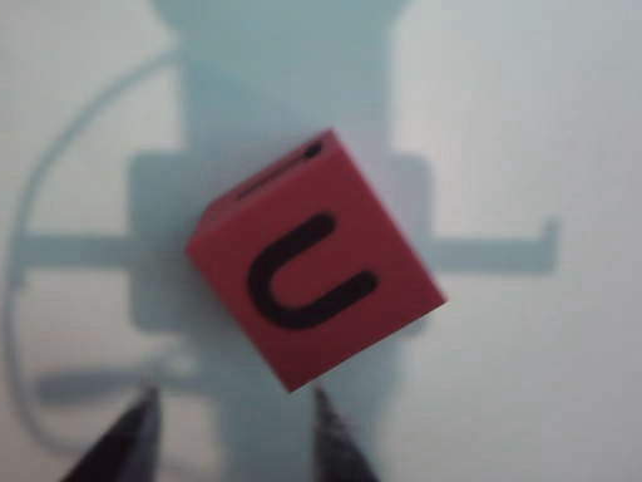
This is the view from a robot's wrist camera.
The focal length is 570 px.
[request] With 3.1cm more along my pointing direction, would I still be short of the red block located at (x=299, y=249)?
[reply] Yes
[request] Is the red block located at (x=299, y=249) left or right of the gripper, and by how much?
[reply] Right: 1.1cm
